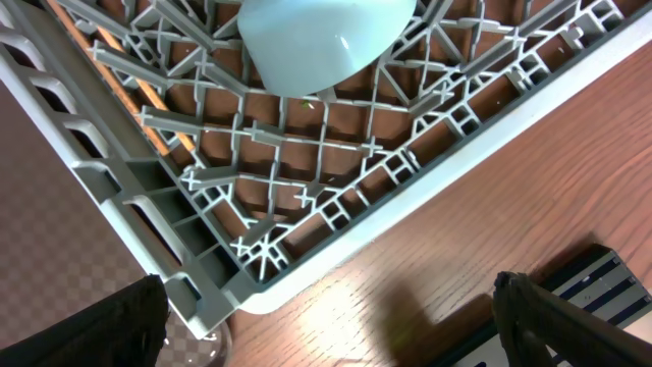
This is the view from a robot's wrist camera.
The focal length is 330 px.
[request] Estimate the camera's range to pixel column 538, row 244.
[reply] 28.9 centimetres.
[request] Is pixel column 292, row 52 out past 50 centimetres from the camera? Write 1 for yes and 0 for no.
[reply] 0
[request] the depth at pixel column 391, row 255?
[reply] 30.0 centimetres.
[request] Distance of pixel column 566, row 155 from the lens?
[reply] 28.2 centimetres.
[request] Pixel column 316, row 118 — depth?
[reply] 29.3 centimetres.
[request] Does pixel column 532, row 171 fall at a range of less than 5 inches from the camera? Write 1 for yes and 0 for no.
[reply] 0
